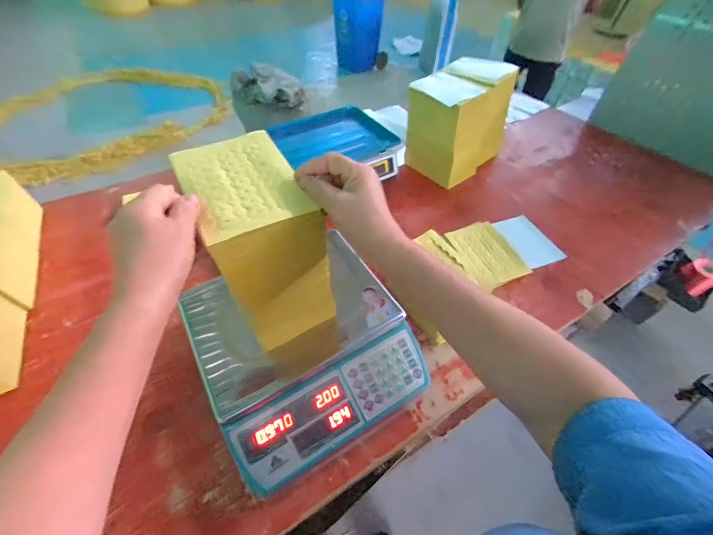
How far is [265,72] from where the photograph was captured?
171.0 cm

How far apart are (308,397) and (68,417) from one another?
0.939 feet

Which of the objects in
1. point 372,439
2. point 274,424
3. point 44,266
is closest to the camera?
point 274,424

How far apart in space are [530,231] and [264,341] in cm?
62.9

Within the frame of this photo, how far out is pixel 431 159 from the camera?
825 millimetres

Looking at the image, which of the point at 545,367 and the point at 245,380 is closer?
the point at 545,367

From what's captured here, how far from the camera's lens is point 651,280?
1.44 metres

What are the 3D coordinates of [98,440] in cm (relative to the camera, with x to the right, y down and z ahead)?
(-16.9, 11.3, 20.9)

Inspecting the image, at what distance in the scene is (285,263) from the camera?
36.5 cm

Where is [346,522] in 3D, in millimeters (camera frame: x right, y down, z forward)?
(-35, 890, 1119)

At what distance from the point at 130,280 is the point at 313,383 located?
289mm

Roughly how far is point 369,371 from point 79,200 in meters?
0.83

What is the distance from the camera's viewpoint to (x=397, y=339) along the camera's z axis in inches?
19.64

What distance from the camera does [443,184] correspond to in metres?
0.84

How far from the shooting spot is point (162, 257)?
0.26 meters

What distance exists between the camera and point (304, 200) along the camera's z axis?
1.098ft

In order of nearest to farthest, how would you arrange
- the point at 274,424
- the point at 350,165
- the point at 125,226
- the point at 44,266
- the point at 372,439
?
the point at 125,226
the point at 350,165
the point at 274,424
the point at 372,439
the point at 44,266

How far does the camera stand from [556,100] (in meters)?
2.27

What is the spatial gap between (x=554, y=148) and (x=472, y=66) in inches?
15.29

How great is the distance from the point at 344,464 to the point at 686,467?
37.4cm

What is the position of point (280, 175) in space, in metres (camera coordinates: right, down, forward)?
(-0.085, -0.104, 0.360)

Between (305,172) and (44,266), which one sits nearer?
(305,172)

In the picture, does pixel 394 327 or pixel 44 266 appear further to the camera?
pixel 44 266
